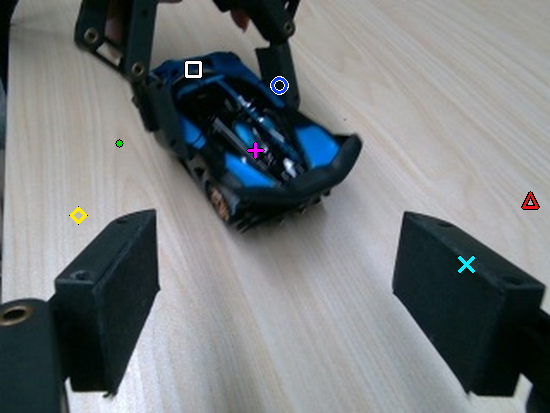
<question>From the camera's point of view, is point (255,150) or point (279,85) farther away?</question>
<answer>Point (279,85) sits farther back.</answer>
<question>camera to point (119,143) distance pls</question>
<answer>Its depth is about 22.2 centimeters.</answer>
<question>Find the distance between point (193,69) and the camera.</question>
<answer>I'd estimate 20.6 centimeters.</answer>
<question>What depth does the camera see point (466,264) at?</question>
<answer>Maybe 8.0 centimeters.</answer>
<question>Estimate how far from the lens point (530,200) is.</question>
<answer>About 21.8 centimeters from the camera.</answer>
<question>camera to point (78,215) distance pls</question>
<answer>Roughly 18.7 centimeters.</answer>
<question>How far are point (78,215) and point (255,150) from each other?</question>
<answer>I'd say 10.0 centimeters.</answer>
